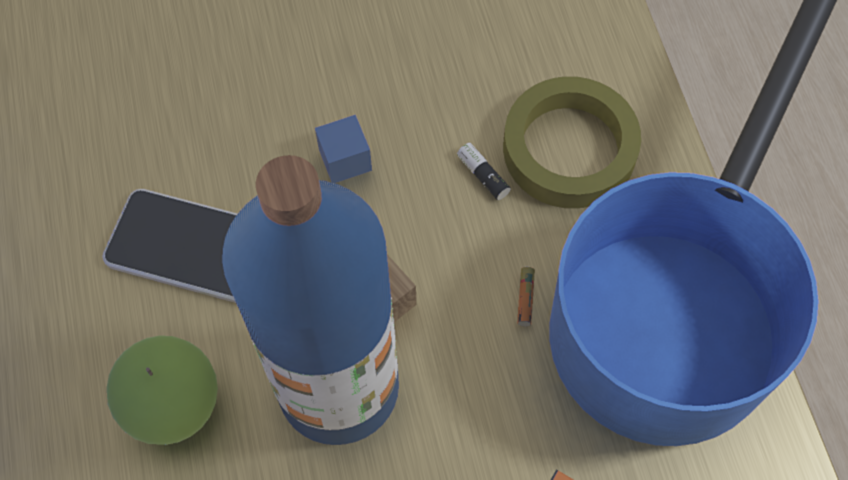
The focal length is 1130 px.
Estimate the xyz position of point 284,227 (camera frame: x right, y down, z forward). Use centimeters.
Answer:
(-6.7, -0.6, 54.7)

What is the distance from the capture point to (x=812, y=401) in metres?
1.544

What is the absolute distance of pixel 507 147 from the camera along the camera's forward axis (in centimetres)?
87.3

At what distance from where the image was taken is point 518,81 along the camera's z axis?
0.927 m

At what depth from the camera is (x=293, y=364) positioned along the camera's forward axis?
646 millimetres

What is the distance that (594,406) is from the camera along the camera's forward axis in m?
0.784

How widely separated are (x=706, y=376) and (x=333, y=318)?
34.1 centimetres

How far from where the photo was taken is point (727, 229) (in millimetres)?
821

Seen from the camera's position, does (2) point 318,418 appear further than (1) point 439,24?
No

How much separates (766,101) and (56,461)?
559 mm

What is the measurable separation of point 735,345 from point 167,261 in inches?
16.73

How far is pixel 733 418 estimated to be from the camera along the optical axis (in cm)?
75.0

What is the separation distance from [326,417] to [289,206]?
0.800 feet

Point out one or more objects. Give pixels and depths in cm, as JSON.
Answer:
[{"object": "battery", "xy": [526, 296], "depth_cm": 83.5}, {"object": "block", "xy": [344, 149], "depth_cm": 86.3}]

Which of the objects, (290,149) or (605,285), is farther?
(290,149)

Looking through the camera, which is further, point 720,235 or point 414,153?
point 414,153

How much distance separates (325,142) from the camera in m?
0.866

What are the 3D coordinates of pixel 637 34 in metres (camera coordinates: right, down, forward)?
(0.178, -0.172, 0.946)
